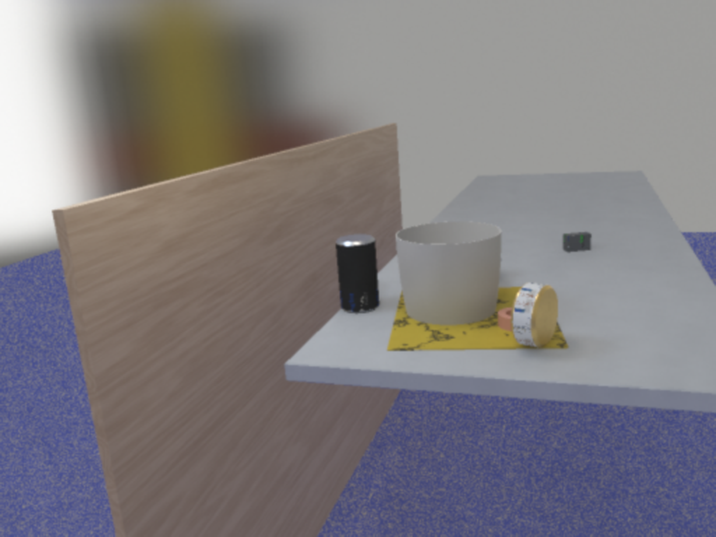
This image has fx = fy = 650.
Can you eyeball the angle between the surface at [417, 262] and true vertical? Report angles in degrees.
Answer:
2°
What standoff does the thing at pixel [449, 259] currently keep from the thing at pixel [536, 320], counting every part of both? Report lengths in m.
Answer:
0.084 m
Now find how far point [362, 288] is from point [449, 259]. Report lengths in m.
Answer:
0.176 m
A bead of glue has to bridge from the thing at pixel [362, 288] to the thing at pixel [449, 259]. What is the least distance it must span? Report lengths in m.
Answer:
0.040 m
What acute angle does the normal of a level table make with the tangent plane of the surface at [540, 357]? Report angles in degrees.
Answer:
90°
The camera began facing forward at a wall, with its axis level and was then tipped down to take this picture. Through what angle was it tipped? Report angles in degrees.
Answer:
15°
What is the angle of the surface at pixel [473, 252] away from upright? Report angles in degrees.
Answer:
1°
